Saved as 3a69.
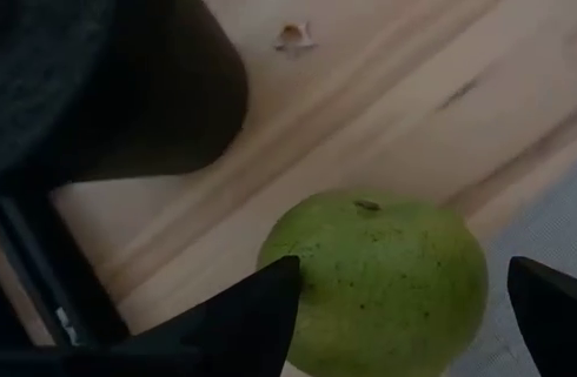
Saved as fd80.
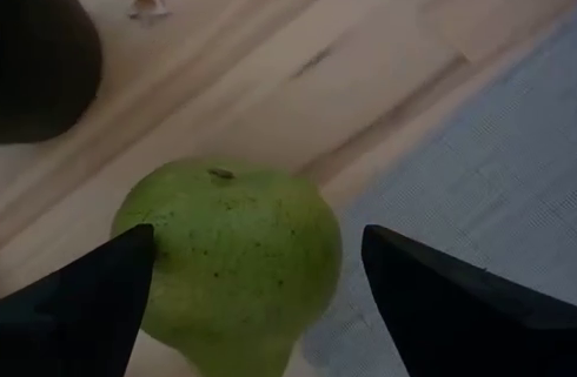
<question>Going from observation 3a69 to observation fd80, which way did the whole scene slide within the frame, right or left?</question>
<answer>left</answer>
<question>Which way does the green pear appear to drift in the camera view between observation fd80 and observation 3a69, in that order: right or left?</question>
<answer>right</answer>
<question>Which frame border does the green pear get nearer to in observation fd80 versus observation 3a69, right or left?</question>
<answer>left</answer>
